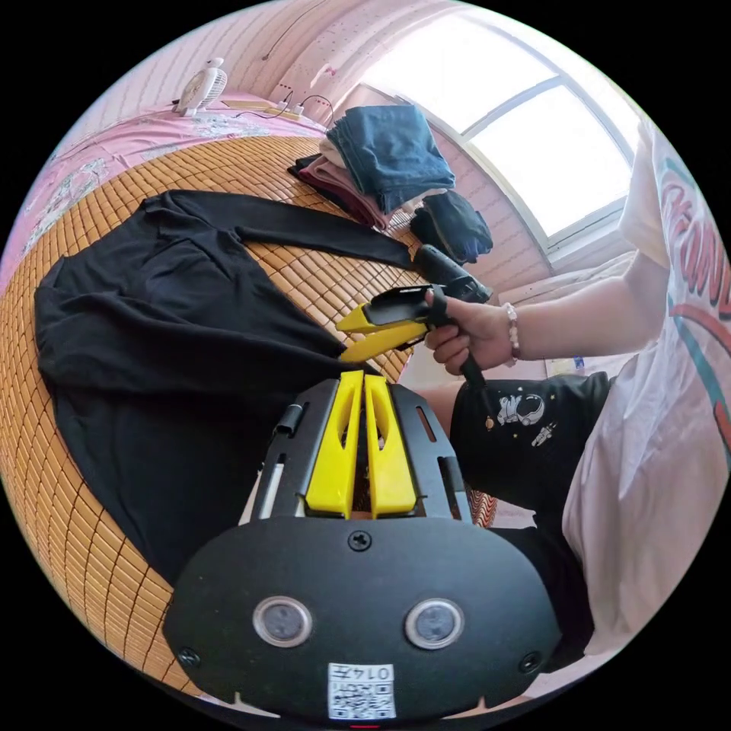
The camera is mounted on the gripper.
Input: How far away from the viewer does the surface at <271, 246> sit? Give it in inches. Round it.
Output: 12
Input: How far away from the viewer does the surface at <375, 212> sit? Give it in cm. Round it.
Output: 42
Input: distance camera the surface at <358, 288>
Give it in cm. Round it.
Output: 38
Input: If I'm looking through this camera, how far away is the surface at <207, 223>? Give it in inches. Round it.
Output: 9
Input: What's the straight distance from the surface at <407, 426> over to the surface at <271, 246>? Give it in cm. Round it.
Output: 36
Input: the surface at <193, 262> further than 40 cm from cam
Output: no
